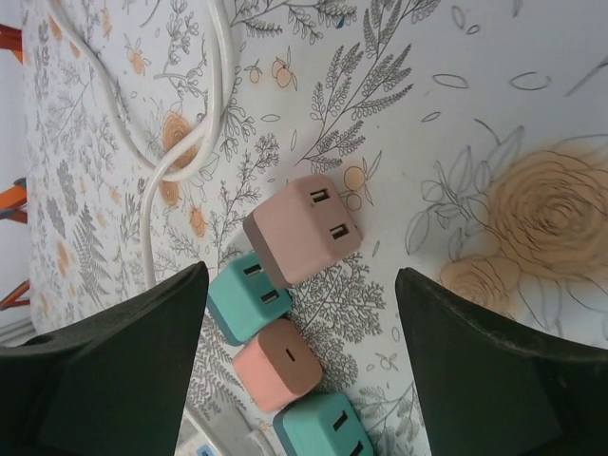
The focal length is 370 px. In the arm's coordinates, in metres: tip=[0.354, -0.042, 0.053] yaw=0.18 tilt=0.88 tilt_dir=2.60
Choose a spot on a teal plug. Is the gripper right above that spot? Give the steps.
Teal plug: at (319, 425)
Where the gripper would land: (322, 264)
Gap right in the picture ≈ -0.002 m
Gap up in the picture ≈ -0.093 m
Picture right, in the arm's axes = (cos(yaw), sin(yaw)) = (cos(0.18), sin(0.18)) = (0.984, 0.179)
Picture up, in the arm's axes = (-sin(yaw), cos(yaw)) = (-0.179, 0.984)
Move = gap right × picture right + gap up × picture up = -0.002 × (0.984, 0.179) + (-0.093) × (-0.179, 0.984) = (0.015, -0.092) m
New position = tip + move = (0.354, -0.042) + (0.015, -0.092) = (0.369, -0.134) m
Length of the move = √(0.015² + (-0.092)²) = 0.093 m
Lined up (within 0.02 m)? 0.093 ≥ 0.02, so no
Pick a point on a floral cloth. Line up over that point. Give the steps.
Floral cloth: at (452, 118)
Where the gripper would land: (322, 264)
Gap right in the picture ≈ 0.038 m
Gap up in the picture ≈ 0.060 m
Picture right, in the arm's axes = (cos(yaw), sin(yaw)) = (cos(0.18), sin(0.18)) = (0.984, 0.179)
Picture up, in the arm's axes = (-sin(yaw), cos(yaw)) = (-0.179, 0.984)
Move = gap right × picture right + gap up × picture up = 0.038 × (0.984, 0.179) + 0.060 × (-0.179, 0.984) = (0.027, 0.066) m
New position = tip + move = (0.354, -0.042) + (0.027, 0.066) = (0.381, 0.024) m
Length of the move = √(0.027² + 0.066²) = 0.071 m
Lined up already (within 0.02 m)? 0.071 ≥ 0.02, so no
